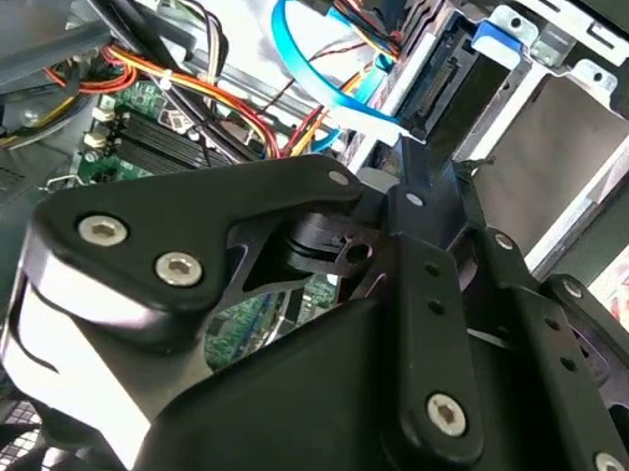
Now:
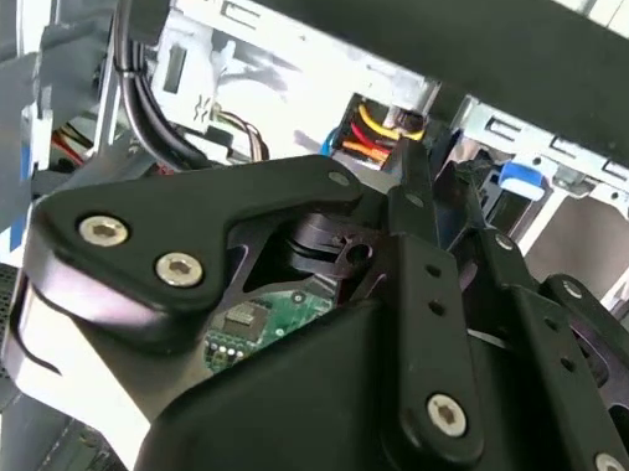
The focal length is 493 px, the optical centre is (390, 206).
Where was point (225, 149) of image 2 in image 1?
[184, 51]
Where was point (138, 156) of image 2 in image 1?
[80, 34]
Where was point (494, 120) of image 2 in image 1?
out of view
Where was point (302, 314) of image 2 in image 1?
hidden
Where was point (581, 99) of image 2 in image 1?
out of view
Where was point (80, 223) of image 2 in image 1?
on the gripper
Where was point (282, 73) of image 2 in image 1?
out of view
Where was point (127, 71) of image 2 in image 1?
out of view
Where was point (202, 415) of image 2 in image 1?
on the gripper
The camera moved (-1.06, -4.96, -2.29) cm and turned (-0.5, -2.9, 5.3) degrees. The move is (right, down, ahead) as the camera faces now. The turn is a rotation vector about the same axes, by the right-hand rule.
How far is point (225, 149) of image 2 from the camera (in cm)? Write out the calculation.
Match in image 1: (184, 51)
Lens distortion: small
Corrected for the turn = (184, 51) rotated by (0.5, 2.9, -5.3) degrees = (199, 68)
Disparity in y = 68 - 149 = -81 px
Pixels from centre = 68 - 206 = -138 px
Depth = (focal length * move down - pixels from centre * move ahead) / disparity = (493 * (-4.96) - (-138) * (-2.29)) / (-81) = (-2445.28 - 316.02) / (-81) = -2761.3 / (-81) = 34.1 cm
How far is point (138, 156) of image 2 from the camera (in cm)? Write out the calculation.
Match in image 1: (80, 34)
Lens distortion: small
Corrected for the turn = (80, 34) rotated by (0.5, 2.9, -5.3) degrees = (99, 62)
Disparity in y = 62 - 156 = -94 px
Pixels from centre = 62 - 206 = -144 px
Depth = (focal length * move down - pixels from centre * move ahead) / disparity = (493 * (-4.96) - (-144) * (-2.29)) / (-94) = (-2445.28 - 329.76) / (-94) = -2775.04 / (-94) = 29.5 cm
